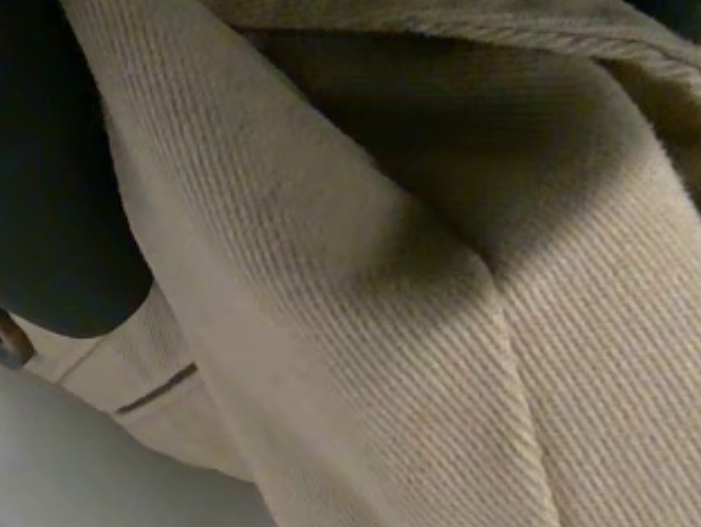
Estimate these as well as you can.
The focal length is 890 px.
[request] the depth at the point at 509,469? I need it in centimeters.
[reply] It's about 7.1 centimeters away.
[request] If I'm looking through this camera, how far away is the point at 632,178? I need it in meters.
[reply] That's 0.075 meters.
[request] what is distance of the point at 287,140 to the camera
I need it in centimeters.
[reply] 7.5 centimeters or so.
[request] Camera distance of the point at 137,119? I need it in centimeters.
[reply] 7.7 centimeters or so.
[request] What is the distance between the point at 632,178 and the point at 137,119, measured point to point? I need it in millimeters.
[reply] Approximately 41 millimeters.
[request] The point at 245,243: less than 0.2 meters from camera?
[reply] Yes.
